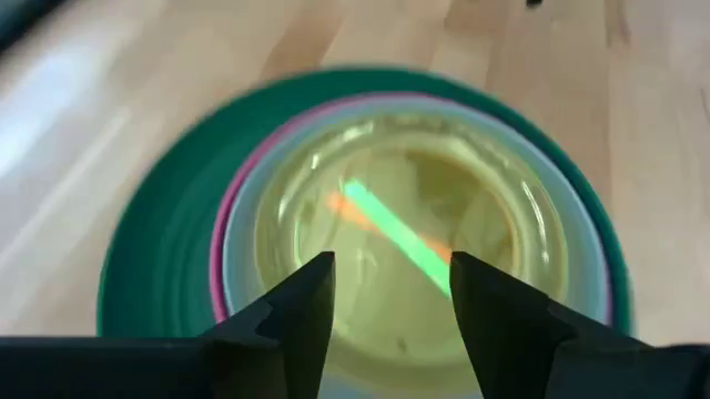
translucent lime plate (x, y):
column 412, row 223
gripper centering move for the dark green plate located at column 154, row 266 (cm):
11.9 to the left, 4.2 down
